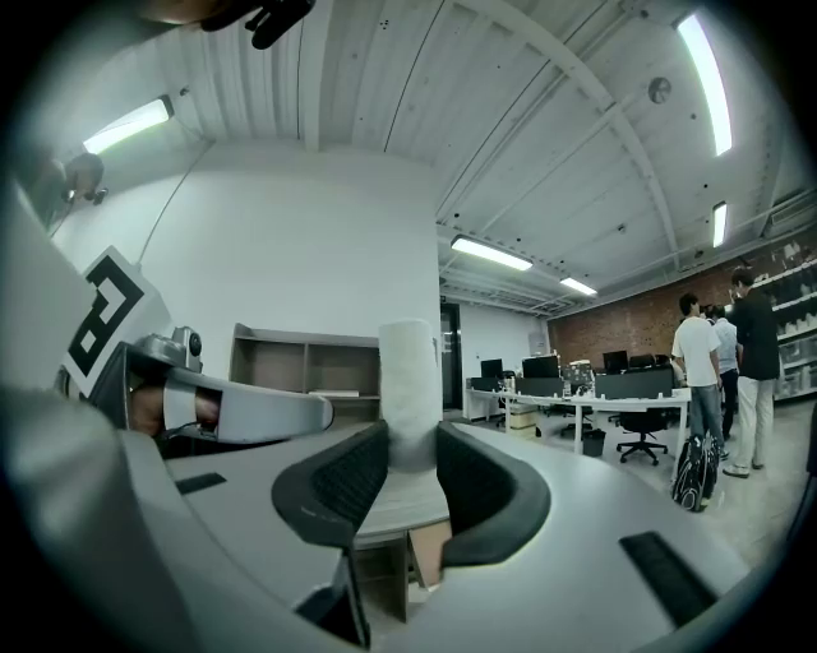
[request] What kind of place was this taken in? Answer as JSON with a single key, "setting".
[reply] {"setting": "indoor office or lab workspace"}
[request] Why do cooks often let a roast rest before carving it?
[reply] Resting lets the juices settle back through the meat, so less runs out when it is cut.
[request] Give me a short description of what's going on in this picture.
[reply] A gripper with dark, textured jaws is at a pale upright roll or cylinder, seen through a wide fisheye lens. Behind it is a room with desks, monitors and office chairs. A few people are standing together on the right with their attention away from the camera.
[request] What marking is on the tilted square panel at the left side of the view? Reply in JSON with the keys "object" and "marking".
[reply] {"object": "tilted square panel", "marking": "blocky black-and-white pattern, like a fiducial marker"}
[request] Tell me the width of the cylinder at (409,378) in the real world.
[reply] 3.4 cm
[request] How far back from the lens is the cylinder at (409,378)?
[reply] 10.2 cm
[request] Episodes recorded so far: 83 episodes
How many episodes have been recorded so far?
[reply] So far, 83 episodes have been recorded.
